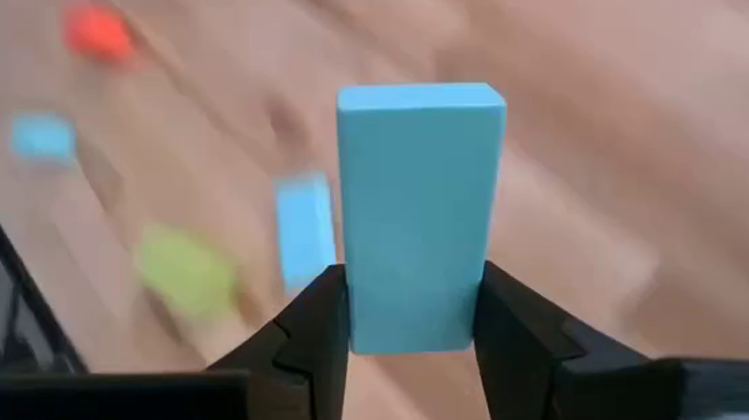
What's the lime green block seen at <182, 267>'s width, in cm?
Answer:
Approximately 4.1 cm.
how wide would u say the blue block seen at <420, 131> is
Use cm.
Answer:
Approximately 2.8 cm.
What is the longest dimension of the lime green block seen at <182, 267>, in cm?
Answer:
Approximately 7.1 cm.
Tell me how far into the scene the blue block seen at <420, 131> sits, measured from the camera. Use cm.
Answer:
Approximately 7.6 cm.
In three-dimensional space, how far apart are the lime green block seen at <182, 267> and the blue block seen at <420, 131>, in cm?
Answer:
Approximately 22.8 cm.
